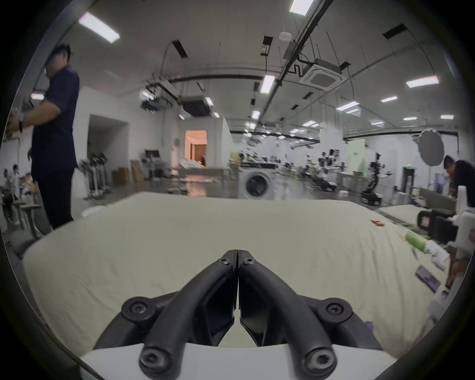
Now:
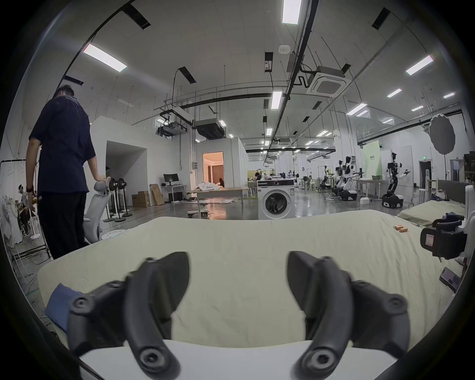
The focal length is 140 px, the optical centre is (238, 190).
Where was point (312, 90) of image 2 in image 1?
[306, 80]
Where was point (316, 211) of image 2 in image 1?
[295, 197]
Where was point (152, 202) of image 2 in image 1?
[132, 179]
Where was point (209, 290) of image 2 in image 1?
[194, 264]
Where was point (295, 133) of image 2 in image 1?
[282, 119]
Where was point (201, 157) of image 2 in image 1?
[184, 134]
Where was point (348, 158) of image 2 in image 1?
[332, 151]
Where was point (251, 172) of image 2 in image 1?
[233, 154]
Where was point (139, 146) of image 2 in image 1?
[122, 120]
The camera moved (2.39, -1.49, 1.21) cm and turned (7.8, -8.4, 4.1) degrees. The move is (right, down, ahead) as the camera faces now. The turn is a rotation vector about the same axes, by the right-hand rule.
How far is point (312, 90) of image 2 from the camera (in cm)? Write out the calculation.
In image 1: (306, 80)
Lens distortion: too large to triangulate
Depth by eye ≈ 291.5 cm
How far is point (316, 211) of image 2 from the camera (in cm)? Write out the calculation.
In image 1: (295, 197)
Lens distortion: too large to triangulate
Depth by eye ≈ 322.9 cm
